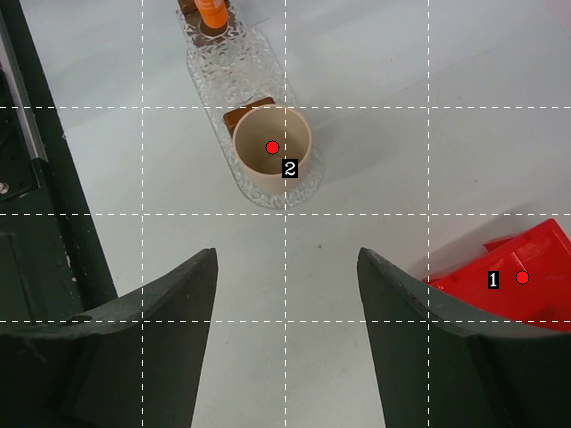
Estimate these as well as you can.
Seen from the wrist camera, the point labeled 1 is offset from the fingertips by 28 centimeters to the right.
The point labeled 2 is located 29 centimeters from the end effector's fingertips.
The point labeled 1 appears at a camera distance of 41 centimeters.
